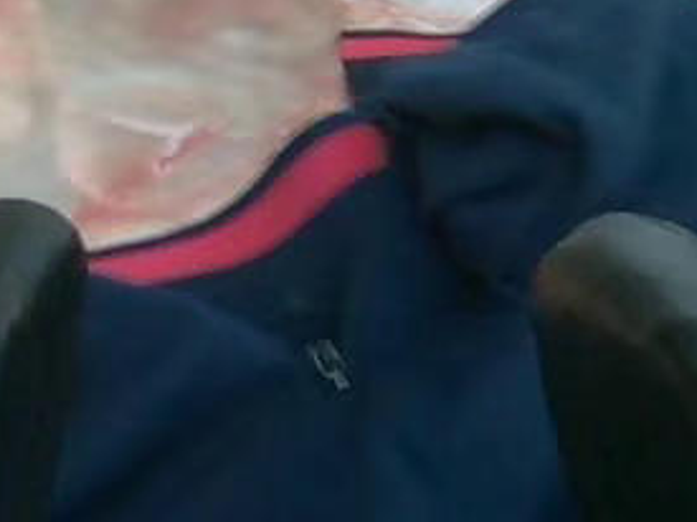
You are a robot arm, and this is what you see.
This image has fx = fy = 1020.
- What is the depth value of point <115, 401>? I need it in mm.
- 194 millimeters.
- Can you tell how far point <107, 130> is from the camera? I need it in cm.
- 32.0 centimeters.
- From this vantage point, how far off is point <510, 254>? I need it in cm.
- 22.0 centimeters.
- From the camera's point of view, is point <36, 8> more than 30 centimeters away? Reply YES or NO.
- YES.
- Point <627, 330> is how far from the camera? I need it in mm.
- 86 millimeters.
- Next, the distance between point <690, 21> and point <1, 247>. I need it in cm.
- 23.1 centimeters.
